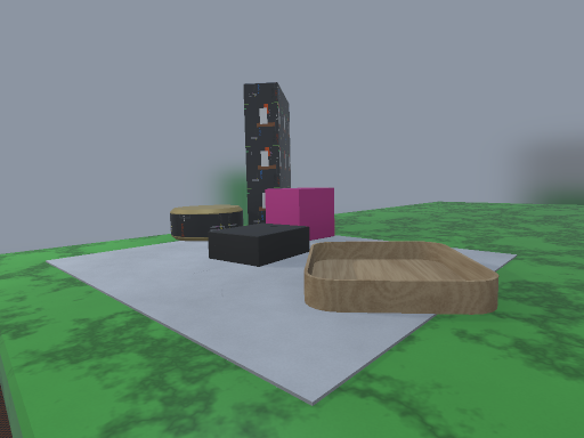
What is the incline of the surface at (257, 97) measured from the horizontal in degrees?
90
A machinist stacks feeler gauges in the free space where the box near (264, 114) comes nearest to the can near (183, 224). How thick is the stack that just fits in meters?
0.006
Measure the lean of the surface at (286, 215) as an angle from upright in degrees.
0
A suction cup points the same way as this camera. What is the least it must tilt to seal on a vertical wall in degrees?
6
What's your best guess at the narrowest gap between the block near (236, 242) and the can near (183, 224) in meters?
0.061
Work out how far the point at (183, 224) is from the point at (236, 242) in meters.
0.135
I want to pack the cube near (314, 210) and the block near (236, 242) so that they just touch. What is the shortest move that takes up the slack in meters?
0.034
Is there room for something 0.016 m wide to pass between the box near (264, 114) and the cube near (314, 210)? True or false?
False
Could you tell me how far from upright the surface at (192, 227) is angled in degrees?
0
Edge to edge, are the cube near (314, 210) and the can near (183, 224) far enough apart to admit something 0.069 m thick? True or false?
False
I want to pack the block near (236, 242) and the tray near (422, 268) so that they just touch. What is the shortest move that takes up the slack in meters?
0.030
